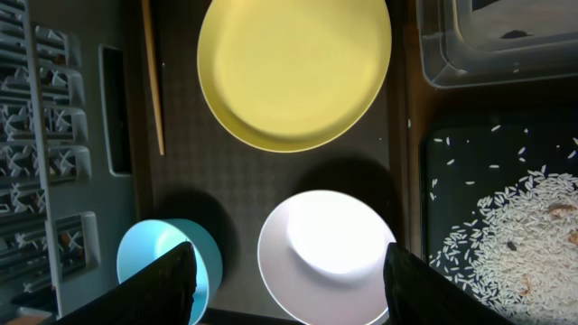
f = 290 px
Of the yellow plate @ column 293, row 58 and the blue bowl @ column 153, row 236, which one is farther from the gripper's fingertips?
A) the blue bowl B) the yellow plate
A) the blue bowl
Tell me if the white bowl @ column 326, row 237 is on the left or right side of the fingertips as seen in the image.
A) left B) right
B) right
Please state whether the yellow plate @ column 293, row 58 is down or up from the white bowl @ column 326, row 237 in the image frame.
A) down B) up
B) up
